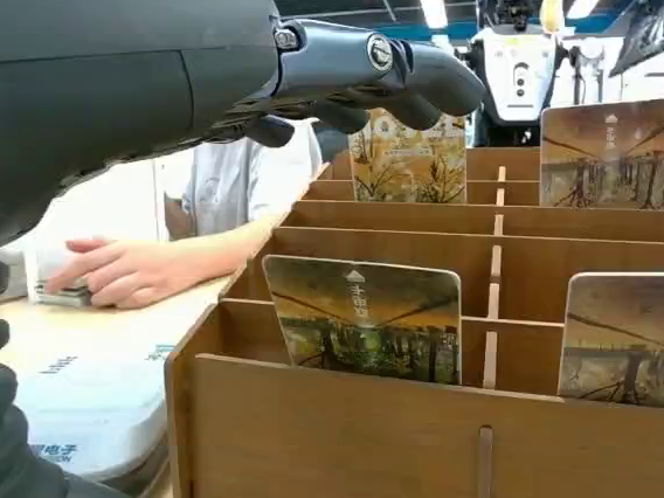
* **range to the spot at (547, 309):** 0.179m.
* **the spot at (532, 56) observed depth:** 1.679m.
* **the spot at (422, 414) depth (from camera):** 0.131m.
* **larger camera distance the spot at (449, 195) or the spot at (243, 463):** The spot at (449, 195).
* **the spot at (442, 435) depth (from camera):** 0.130m.
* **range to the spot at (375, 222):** 0.212m.
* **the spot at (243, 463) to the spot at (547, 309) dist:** 0.116m.
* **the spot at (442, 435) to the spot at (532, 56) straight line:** 1.828m.
